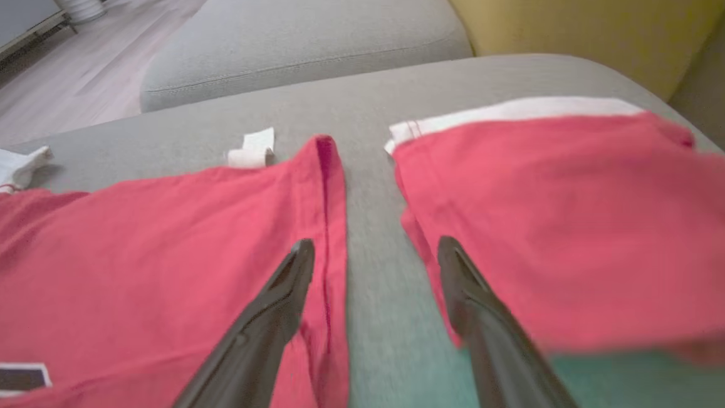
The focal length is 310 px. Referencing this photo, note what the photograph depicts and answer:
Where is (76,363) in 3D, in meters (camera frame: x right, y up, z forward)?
(-0.138, -0.077, 0.142)

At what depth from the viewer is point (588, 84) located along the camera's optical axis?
0.274 meters

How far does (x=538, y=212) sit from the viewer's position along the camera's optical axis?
126 millimetres

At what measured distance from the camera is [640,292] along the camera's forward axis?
0.096 m

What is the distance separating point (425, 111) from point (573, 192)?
150 millimetres

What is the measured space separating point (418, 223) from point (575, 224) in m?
0.065

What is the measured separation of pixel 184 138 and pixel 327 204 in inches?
6.60

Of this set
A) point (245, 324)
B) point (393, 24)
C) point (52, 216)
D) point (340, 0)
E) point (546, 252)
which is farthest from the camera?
point (340, 0)

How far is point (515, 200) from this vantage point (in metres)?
0.132

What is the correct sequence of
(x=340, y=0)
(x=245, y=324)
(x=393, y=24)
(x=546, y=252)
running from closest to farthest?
(x=245, y=324) < (x=546, y=252) < (x=393, y=24) < (x=340, y=0)

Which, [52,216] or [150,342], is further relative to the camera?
[52,216]

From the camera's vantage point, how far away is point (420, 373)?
0.128 metres

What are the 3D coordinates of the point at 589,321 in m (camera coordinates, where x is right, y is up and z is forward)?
(0.074, -0.038, 0.095)

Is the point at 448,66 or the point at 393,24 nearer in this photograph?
the point at 448,66

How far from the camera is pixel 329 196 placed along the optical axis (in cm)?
19.5

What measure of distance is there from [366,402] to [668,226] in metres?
0.143

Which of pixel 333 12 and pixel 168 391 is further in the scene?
pixel 333 12

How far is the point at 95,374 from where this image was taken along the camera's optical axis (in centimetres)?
13.5

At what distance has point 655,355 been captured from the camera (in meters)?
0.120

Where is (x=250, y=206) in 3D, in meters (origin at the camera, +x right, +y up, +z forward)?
(-0.071, -0.002, 0.197)

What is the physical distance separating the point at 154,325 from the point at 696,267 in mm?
224

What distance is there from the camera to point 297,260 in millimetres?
95

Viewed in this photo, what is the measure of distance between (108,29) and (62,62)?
464 mm
